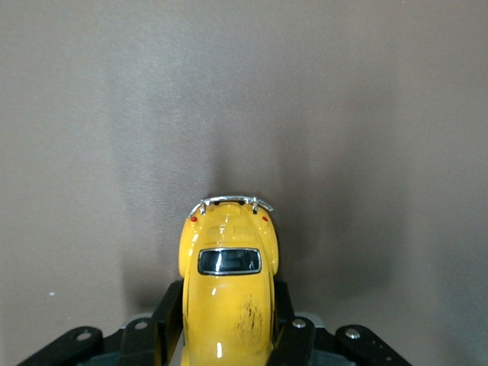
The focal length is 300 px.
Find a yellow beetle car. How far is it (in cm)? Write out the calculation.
Location: (227, 264)
Endpoints: (184, 280), (272, 280)
Span in pixels = 272 - 184 = 88 px
Actual span ≈ 3.7 cm
Distance from the camera = focal length * actual span / span in pixels = 300 * 3.7 / 88 = 12.6 cm
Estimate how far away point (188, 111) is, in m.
0.143
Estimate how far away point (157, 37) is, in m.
0.139
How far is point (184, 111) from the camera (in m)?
0.143
